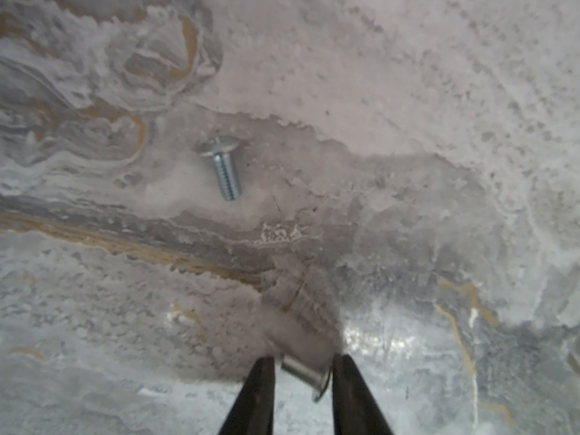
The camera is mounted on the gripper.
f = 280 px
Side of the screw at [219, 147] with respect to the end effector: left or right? left
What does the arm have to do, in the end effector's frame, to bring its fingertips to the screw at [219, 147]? left 2.3 cm, up 6.6 cm and forward 1.3 cm
